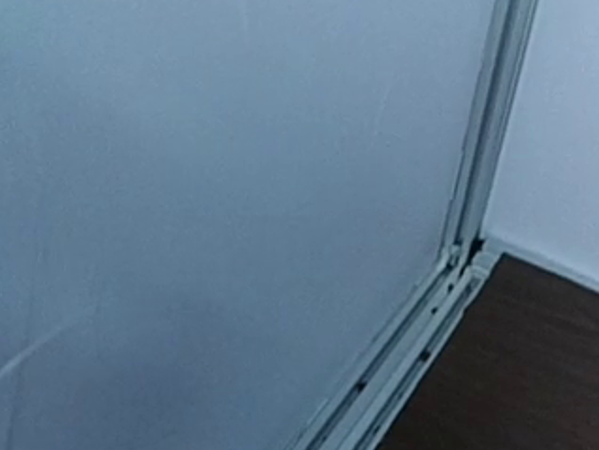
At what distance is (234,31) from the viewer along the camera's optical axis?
0.25 meters

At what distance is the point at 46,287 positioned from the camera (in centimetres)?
20.7

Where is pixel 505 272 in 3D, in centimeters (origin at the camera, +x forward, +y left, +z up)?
(58.1, -19.6, -4.3)

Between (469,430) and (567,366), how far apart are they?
118 mm

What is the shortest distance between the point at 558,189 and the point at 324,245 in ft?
1.00

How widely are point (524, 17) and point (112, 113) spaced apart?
0.42 m

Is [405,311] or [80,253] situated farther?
[405,311]

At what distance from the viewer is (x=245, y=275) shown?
322 mm

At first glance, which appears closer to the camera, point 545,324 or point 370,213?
point 370,213

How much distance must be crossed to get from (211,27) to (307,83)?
84mm

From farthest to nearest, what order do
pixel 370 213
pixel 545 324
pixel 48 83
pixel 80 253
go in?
pixel 545 324 → pixel 370 213 → pixel 80 253 → pixel 48 83

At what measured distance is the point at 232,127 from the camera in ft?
0.89

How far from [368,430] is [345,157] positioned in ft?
0.64

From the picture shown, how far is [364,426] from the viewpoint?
1.413 ft

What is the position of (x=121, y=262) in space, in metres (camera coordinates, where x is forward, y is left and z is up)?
(0.238, 0.068, -0.013)

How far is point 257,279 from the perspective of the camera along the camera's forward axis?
33.3 centimetres

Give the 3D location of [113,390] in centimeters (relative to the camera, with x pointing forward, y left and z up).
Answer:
(25.5, 8.0, -6.7)

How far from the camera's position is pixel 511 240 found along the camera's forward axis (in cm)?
63.1

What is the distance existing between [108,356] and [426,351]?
0.31m

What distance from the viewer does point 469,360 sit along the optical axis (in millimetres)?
486

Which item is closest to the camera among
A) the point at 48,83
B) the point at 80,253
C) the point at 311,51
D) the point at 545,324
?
the point at 48,83

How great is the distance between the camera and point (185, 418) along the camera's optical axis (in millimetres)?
311

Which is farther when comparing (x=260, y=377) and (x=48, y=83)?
(x=260, y=377)
